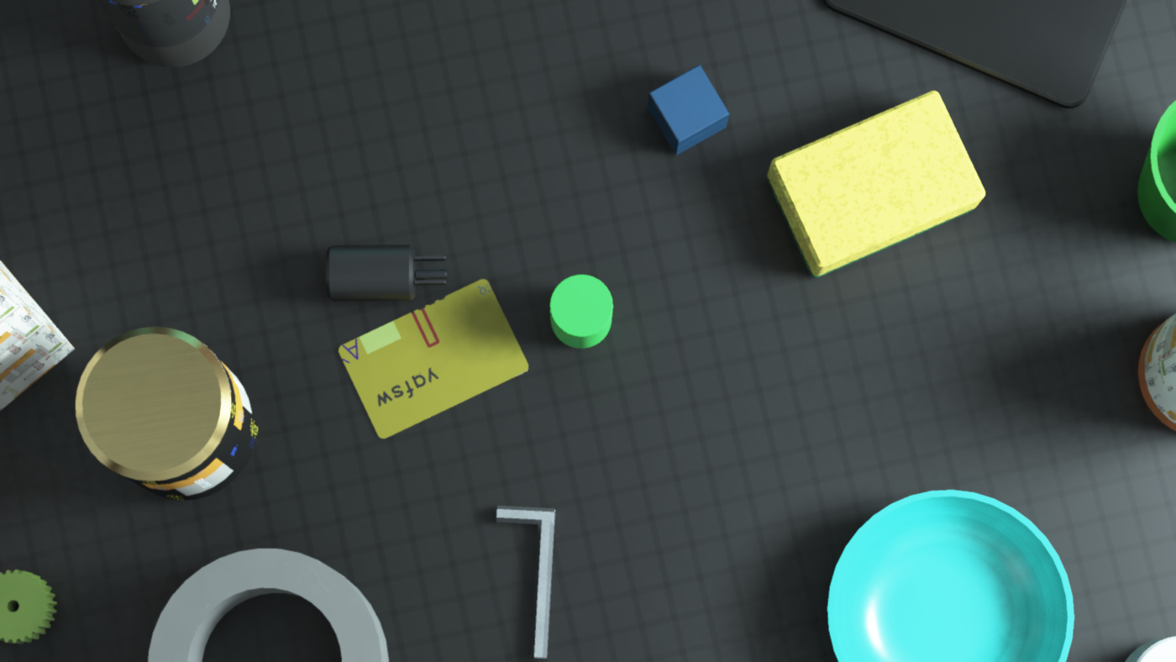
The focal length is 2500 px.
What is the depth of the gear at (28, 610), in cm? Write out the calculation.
True size ≈ 3.5 cm
Opposite edges: (28, 572), (28, 642)
Size in the image = 642 - 572 = 70 px
Distance = focal length * true size / size in the image = 2500 * 3.5 / 70 = 125.0 cm
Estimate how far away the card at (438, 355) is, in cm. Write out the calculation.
True size ≈ 8.5 cm
Opposite edges: (359, 393), (507, 323)
Size in the image = sqrt((507 - 359)^2 + (393 - 323)^2) = 164 px
Distance = focal length * true size / size in the image = 2500 * 8.5 / 164 = 129.6 cm
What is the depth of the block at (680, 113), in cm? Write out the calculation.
True size ≈ 3.4 cm
Opposite edges: (659, 126), (717, 93)
Size in the image = sqrt((717 - 659)^2 + (126 - 93)^2) = 67 px
Distance = focal length * true size / size in the image = 2500 * 3.4 / 67 = 126.9 cm
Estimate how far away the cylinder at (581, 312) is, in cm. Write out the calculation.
True size ≈ 3.8 cm
Opposite edges: (581, 275), (581, 348)
Size in the image = 348 - 275 = 73 px
Distance = focal length * true size / size in the image = 2500 * 3.8 / 73 = 130.1 cm
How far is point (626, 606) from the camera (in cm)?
128.2
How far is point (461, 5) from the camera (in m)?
1.331
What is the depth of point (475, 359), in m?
1.301
